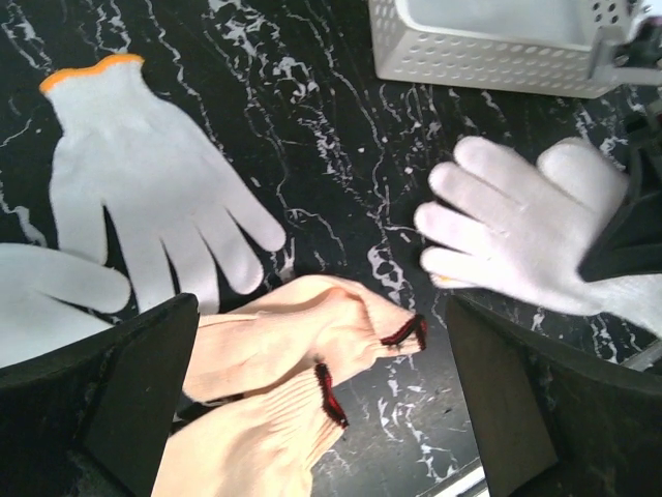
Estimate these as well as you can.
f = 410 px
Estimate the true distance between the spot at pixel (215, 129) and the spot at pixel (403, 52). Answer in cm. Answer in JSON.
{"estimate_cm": 17.3}

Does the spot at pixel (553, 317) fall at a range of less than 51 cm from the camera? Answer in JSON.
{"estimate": true}

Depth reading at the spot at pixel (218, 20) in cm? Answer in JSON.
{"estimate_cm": 35.9}

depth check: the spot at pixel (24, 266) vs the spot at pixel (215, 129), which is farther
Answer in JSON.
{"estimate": "spot at pixel (215, 129)"}

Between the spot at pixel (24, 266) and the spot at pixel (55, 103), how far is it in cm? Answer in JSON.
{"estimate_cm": 12.5}

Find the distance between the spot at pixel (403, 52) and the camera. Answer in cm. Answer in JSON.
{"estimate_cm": 34.4}

